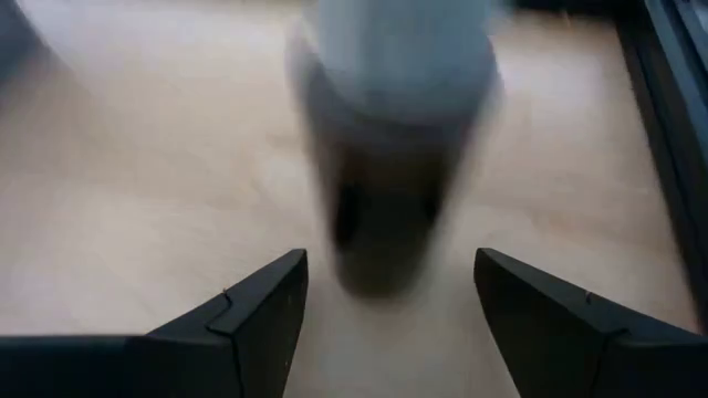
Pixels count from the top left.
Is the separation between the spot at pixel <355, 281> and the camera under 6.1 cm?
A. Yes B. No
B
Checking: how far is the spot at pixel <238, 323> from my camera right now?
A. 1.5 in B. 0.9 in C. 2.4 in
C
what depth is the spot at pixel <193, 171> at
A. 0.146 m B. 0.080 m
A
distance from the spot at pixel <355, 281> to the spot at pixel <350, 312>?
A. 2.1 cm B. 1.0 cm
B
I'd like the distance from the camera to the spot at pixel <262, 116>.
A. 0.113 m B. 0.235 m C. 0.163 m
C
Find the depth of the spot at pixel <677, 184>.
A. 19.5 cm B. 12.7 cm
B
